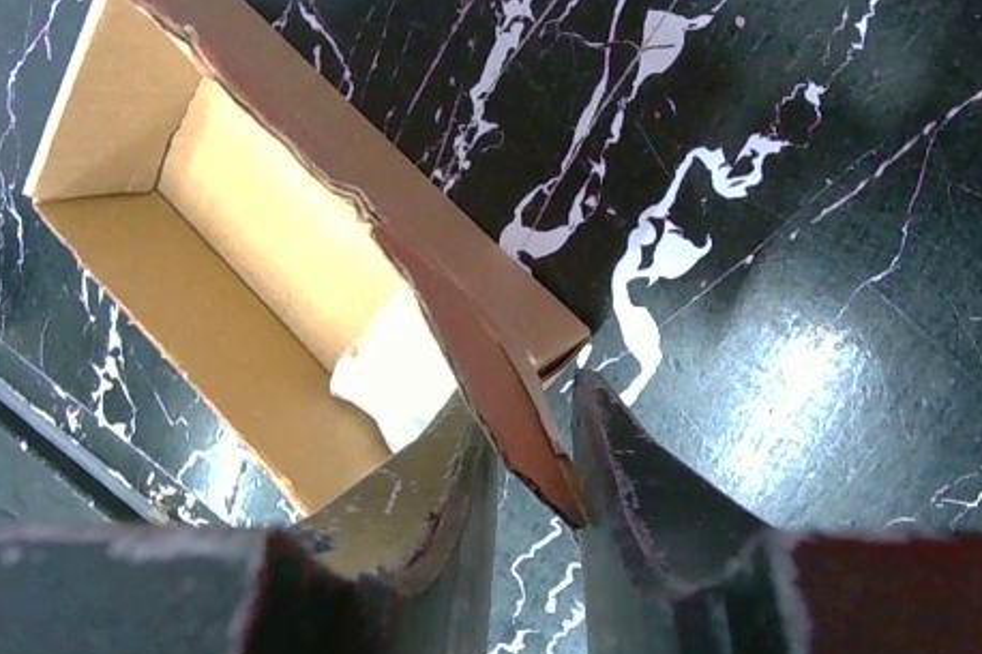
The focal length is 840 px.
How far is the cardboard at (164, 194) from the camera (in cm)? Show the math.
Actual size ~ 10.4 cm
Opposite edges: (91, 271), (296, 56)
Apparent size = sqrt((296 - 91)**2 + (271 - 56)**2) = 297 px
Depth = focal length * actual size / apparent size = 840 * 10.4 / 297 = 29.4 cm
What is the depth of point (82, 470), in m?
0.401
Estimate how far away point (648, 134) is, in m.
0.247
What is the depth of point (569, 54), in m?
0.253
